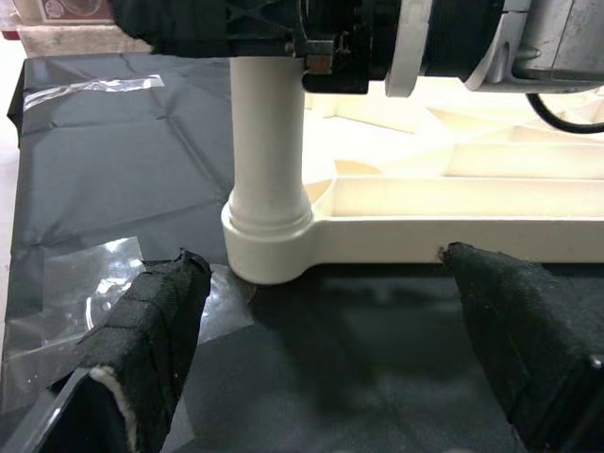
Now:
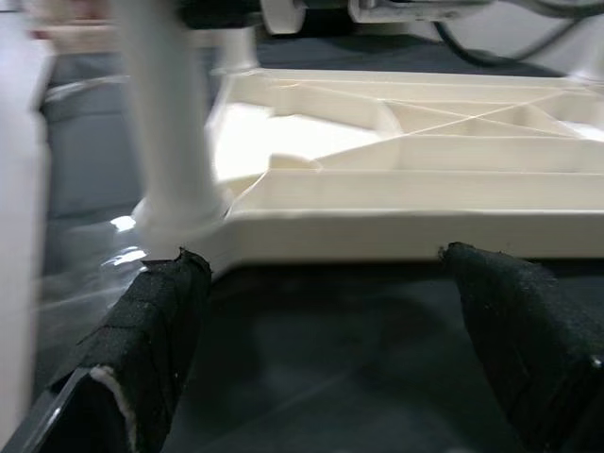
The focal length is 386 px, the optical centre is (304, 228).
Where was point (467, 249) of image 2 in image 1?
on the gripper
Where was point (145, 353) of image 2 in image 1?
on the gripper
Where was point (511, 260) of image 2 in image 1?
on the gripper
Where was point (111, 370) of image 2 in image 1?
on the gripper
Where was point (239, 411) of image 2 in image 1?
out of view
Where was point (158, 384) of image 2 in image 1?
on the gripper
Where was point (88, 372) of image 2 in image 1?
on the gripper
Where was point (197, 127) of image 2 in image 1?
moved
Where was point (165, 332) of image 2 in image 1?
on the gripper
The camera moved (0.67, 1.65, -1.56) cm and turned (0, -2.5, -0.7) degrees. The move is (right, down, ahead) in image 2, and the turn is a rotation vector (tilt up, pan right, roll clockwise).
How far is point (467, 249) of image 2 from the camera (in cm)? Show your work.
Match in image 1: it moves with the camera, so can't triangulate
Estimated depth ~ 9.7 cm
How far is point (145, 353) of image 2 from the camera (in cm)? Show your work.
Match in image 1: it moves with the camera, so can't triangulate
Estimated depth ~ 6.5 cm
